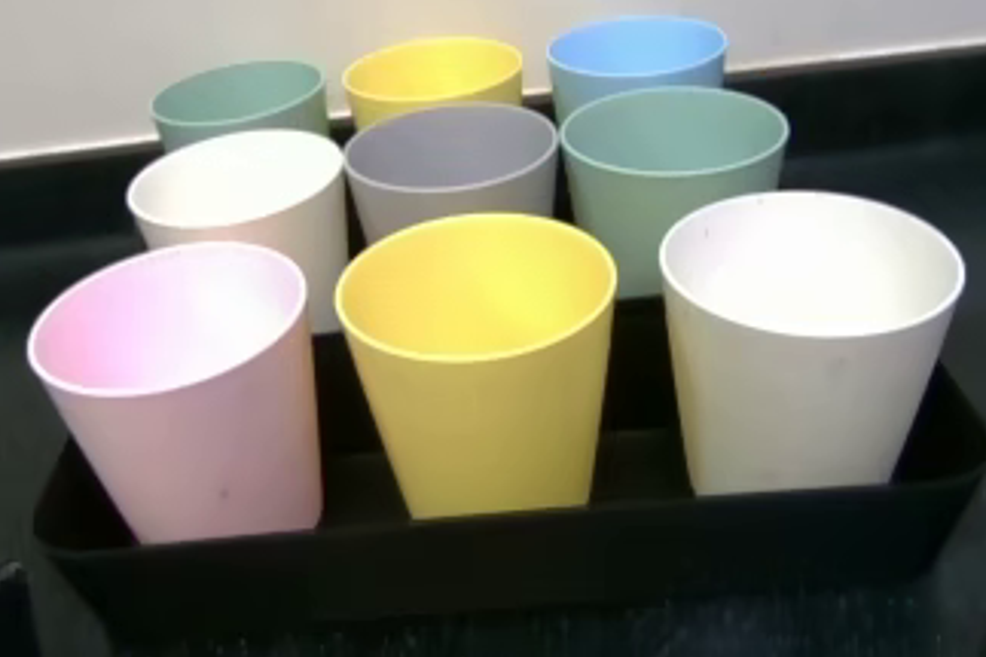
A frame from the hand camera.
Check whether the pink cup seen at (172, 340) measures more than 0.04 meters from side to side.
Yes.
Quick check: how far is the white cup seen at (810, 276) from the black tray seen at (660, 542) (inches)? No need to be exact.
The distance separating the white cup seen at (810, 276) and the black tray seen at (660, 542) is roughly 3 inches.
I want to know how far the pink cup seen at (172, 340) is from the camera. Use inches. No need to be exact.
The pink cup seen at (172, 340) appears at a camera distance of 12 inches.
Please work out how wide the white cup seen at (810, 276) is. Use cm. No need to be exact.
The real width of the white cup seen at (810, 276) is roughly 7 centimeters.
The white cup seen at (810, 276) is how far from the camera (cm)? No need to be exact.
From the viewpoint of this photo, the white cup seen at (810, 276) is 28 centimeters away.
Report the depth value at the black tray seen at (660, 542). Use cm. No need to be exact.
The depth of the black tray seen at (660, 542) is 27 centimeters.
